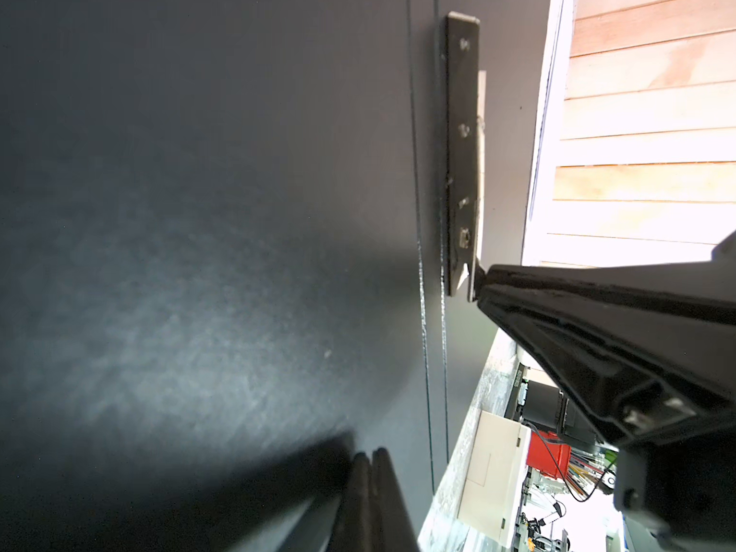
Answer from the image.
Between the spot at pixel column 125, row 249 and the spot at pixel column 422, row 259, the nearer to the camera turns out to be the spot at pixel column 125, row 249.
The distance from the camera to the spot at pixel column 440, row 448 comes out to 17.3 centimetres.
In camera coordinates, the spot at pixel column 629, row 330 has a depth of 10.4 centimetres.
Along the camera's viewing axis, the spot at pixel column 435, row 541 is 20.5 centimetres out.
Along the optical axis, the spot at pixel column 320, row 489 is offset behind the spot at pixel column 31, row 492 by 4.8 centimetres.
